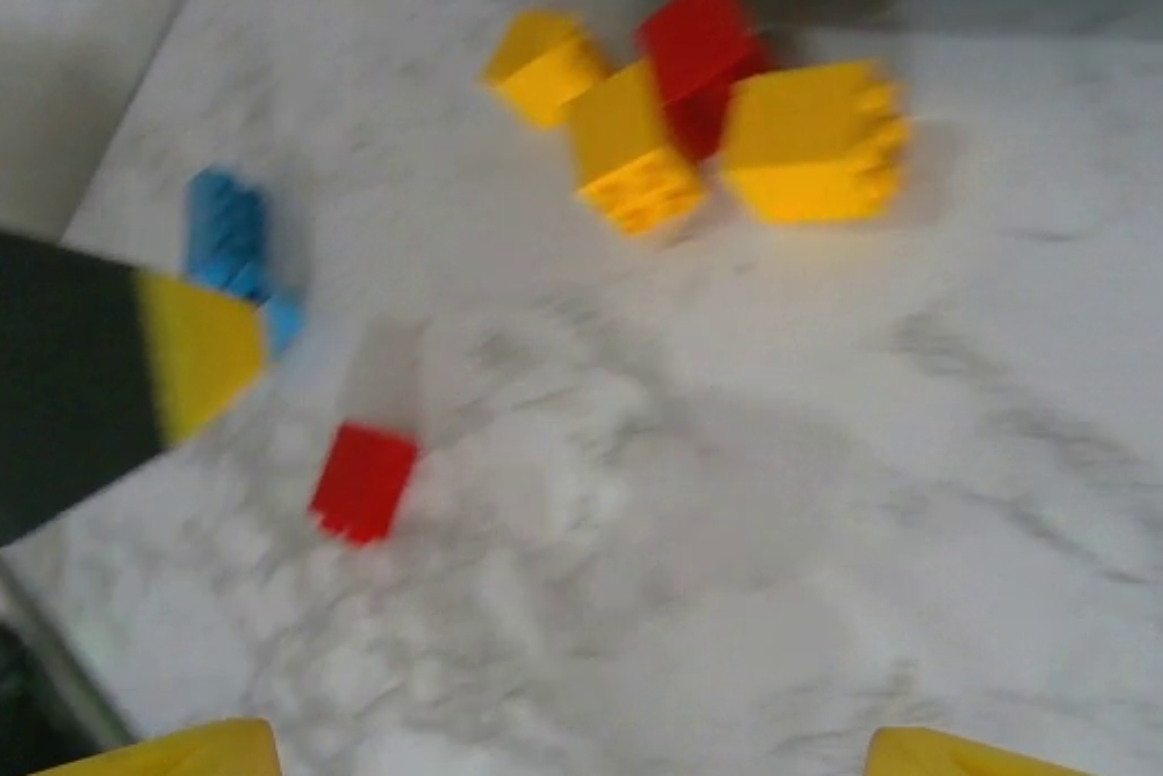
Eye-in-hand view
Q1. From the camera's spot, on which side of the blue lego @ 225,259 should I tell someone to look for the yellow lego @ 814,142, left or right?
[A] left
[B] right
A1. [B]

Q2. To tow the blue lego @ 225,259 farther from the red lego @ 698,41, which way should the robot drag it, left or right?
[A] right
[B] left
A2. [B]

Q3. Suppose the lens is sharp at the distance of the yellow lego @ 814,142. Is the blue lego @ 225,259 blurry from being behind the focus or in front of the focus?
[A] behind the focus
[B] in front of the focus
A3. [A]

Q4. If only the right half of the picture were blacked out, would the yellow lego @ 814,142 be mostly blacked out too?
[A] yes
[B] no
A4. [A]

